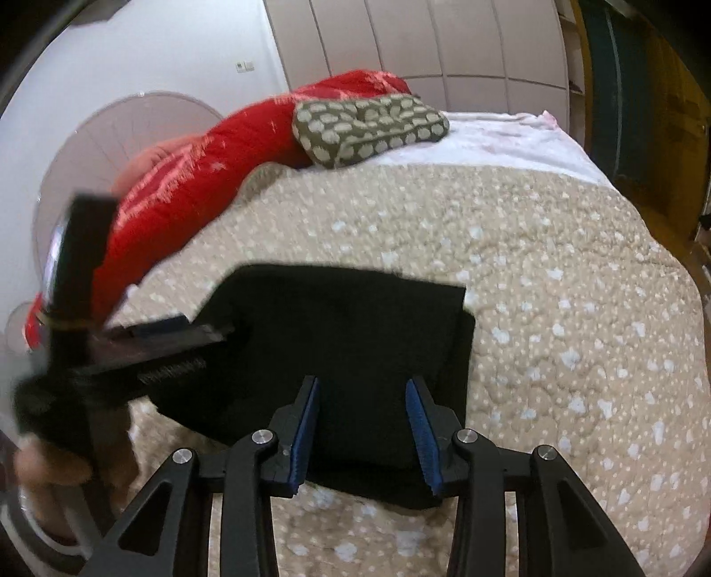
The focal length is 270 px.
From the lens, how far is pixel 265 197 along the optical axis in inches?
20.44

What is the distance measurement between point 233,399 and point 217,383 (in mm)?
20

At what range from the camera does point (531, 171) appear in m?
0.374

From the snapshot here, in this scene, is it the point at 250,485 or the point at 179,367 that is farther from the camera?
the point at 179,367

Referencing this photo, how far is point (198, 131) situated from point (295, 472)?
1891 mm

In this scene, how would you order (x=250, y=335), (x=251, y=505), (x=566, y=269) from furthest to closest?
1. (x=566, y=269)
2. (x=250, y=335)
3. (x=251, y=505)

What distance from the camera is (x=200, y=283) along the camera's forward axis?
1.116ft

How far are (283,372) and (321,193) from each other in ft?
1.207

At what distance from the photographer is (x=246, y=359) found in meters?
0.176

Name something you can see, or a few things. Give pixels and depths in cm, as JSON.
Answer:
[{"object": "pants", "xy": [347, 337], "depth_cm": 17.2}]

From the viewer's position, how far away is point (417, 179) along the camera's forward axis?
0.409m

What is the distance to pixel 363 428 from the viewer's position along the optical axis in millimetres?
133

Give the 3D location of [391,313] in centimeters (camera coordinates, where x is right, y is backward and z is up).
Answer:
(2.2, -17.5, 0.1)

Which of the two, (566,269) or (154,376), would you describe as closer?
(154,376)

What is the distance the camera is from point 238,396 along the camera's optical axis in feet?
0.525

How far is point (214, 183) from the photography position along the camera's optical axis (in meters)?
0.472

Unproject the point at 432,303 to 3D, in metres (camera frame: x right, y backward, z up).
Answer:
(0.049, -0.175, 0.007)
